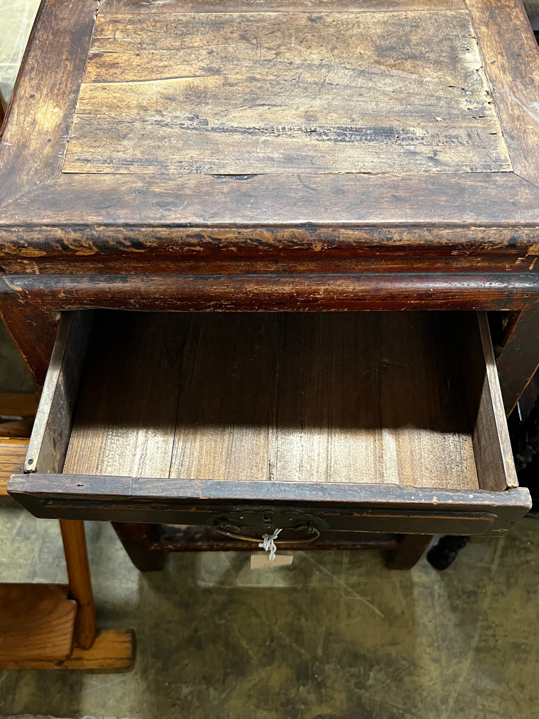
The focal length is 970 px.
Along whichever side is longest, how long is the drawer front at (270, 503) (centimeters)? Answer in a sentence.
The overall length of the drawer front at (270, 503) works out to 39.2 cm.

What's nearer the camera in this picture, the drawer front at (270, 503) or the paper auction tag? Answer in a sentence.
For the drawer front at (270, 503) versus the paper auction tag, closer to the camera is the drawer front.

